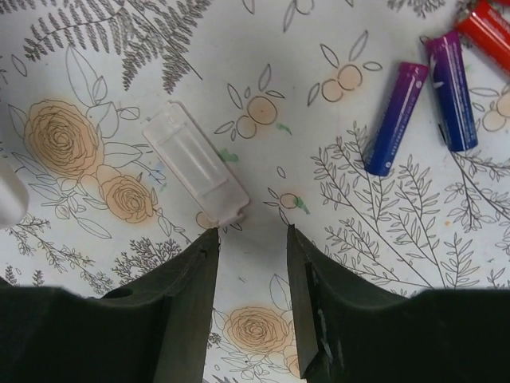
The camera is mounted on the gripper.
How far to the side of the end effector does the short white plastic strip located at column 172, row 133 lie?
Roughly 3.6 centimeters left.
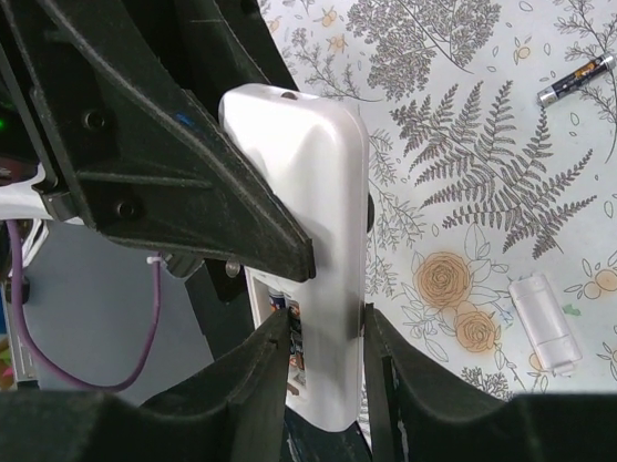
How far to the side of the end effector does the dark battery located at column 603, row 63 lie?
Roughly 15.8 centimeters right.
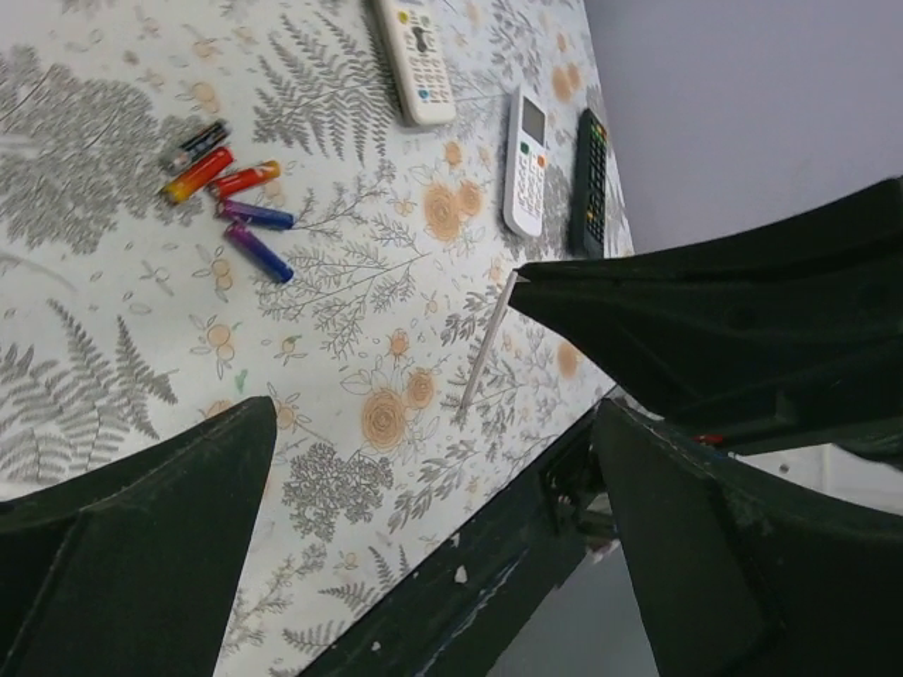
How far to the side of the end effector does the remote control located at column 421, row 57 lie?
Roughly 1.5 centimeters left.
